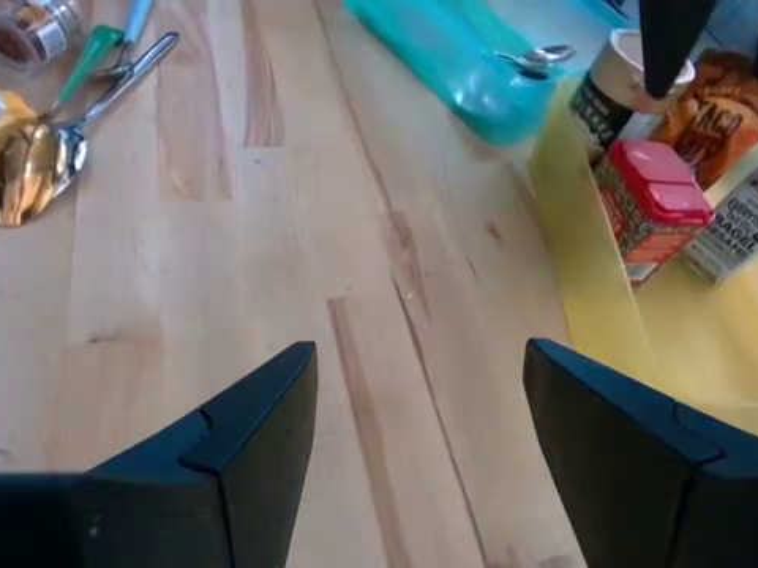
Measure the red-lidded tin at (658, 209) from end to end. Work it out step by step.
True span ≈ 7.2 cm
Edges: (636, 141), (673, 253)
Apparent span = √((673 - 636)² + (253 - 141)²) = 118 px
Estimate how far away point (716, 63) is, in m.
0.345
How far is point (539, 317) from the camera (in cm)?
32.6
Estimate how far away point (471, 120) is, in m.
0.423
